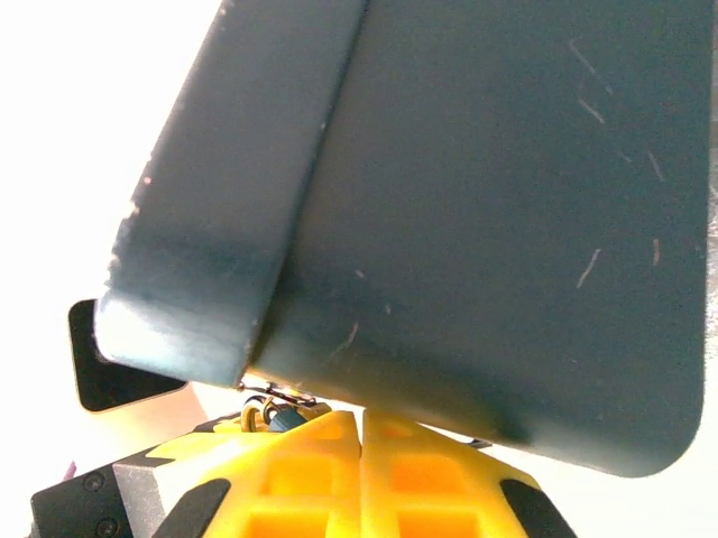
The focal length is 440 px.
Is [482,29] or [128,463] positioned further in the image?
[128,463]

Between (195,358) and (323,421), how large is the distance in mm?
32

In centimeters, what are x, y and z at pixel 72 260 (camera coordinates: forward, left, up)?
(61.4, 41.1, 0.7)

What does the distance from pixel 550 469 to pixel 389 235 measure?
169 mm

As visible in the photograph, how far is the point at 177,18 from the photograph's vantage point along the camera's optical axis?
2.091 feet

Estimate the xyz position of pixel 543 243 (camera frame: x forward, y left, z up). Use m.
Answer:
(0.066, -0.027, 0.003)

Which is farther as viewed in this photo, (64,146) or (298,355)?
(64,146)

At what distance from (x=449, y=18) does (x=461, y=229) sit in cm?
3.4

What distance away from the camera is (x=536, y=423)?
0.068m

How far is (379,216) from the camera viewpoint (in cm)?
6.2

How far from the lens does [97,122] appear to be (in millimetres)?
614

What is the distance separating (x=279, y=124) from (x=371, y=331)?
0.031 m

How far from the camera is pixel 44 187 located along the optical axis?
59.6 centimetres

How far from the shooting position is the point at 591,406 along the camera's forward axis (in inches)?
2.65

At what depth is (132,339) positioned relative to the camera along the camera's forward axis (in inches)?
2.39

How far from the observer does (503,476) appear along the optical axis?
2.55 inches

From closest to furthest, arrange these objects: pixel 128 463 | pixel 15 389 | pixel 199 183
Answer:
1. pixel 199 183
2. pixel 128 463
3. pixel 15 389

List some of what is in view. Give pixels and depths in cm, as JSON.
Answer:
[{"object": "teal box wall", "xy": [482, 224], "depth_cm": 6.5}]
